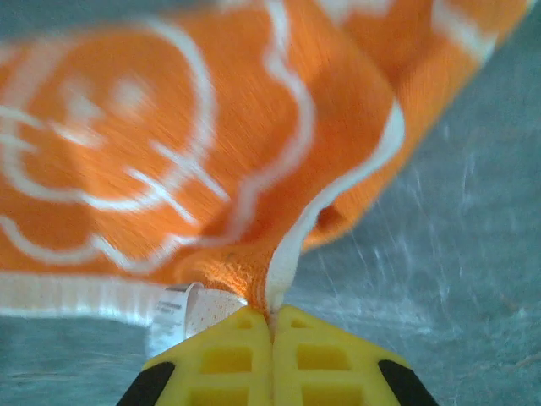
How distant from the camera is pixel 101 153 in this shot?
6.50 inches

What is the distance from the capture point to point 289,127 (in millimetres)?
151

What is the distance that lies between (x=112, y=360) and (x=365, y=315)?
14.7 cm

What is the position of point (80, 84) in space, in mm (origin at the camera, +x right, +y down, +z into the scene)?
(-97, -58, 164)

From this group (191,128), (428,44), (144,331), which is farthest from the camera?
(144,331)

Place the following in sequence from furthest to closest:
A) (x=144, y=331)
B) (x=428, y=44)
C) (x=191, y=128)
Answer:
(x=144, y=331) > (x=191, y=128) > (x=428, y=44)

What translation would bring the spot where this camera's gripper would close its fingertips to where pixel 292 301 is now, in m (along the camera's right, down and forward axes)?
(0.009, 0.017, 0.076)

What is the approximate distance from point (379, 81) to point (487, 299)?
11.3cm

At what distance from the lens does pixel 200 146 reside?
0.522 ft

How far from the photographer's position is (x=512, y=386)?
6.15 inches

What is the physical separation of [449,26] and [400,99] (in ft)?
0.112

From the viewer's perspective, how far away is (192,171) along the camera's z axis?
16.1cm

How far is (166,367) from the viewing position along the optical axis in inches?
2.45

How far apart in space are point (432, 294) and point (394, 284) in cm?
1.8

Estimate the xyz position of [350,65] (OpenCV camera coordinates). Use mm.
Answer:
(33, -58, 141)

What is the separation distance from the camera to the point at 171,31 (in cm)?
15.6

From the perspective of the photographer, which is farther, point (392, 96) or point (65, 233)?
point (65, 233)

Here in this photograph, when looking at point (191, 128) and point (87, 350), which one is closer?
point (191, 128)

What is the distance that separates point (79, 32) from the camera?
174mm

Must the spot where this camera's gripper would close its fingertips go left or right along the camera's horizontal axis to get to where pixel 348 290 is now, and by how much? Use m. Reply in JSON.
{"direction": "right", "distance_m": 0.037}

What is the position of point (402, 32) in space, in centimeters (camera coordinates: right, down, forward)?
(5.4, -7.1, 13.8)

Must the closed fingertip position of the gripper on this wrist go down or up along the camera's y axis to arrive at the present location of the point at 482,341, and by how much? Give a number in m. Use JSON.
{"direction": "down", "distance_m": 0.032}

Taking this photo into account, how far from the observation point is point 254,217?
0.155 m

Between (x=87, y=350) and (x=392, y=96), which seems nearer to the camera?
(x=392, y=96)

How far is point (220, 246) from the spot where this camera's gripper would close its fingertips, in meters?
0.067

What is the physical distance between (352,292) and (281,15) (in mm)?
134

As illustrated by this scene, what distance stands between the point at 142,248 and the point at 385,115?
0.133 metres
